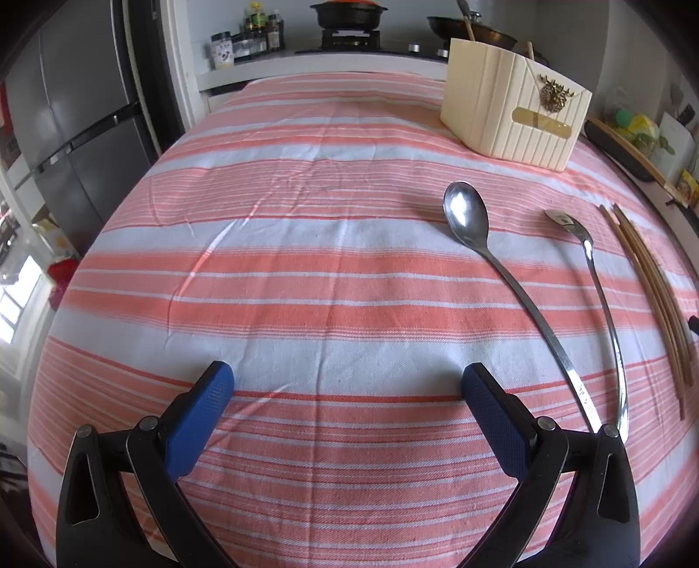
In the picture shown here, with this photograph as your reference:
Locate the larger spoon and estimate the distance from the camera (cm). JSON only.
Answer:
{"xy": [466, 215], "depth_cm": 15.3}

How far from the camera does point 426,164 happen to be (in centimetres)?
21.1

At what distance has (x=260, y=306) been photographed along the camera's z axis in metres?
0.13

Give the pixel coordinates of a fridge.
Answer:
(65,113)

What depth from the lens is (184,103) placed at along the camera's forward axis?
464mm

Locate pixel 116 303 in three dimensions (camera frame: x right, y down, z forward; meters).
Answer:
(-0.146, 0.009, 0.125)

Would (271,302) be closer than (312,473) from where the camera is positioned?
No

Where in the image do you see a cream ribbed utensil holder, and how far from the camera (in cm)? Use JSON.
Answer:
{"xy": [515, 118], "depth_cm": 19.6}

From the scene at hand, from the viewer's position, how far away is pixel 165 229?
16.3 centimetres

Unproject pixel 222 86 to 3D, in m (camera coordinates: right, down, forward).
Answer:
(-0.324, -0.529, 0.498)

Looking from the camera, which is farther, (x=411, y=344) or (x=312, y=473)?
(x=411, y=344)

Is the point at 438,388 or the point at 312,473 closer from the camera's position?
the point at 312,473

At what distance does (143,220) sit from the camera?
0.17 metres

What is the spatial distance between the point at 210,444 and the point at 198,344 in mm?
49

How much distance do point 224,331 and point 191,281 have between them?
43 mm

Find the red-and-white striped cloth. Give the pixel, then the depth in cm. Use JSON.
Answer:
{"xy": [306, 270], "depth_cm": 14.1}

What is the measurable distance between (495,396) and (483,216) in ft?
0.40

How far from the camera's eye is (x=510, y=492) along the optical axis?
0.240 feet

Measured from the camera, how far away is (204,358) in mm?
110

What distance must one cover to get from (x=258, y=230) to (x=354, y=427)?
4.93 inches

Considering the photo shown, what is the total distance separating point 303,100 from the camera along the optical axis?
329mm
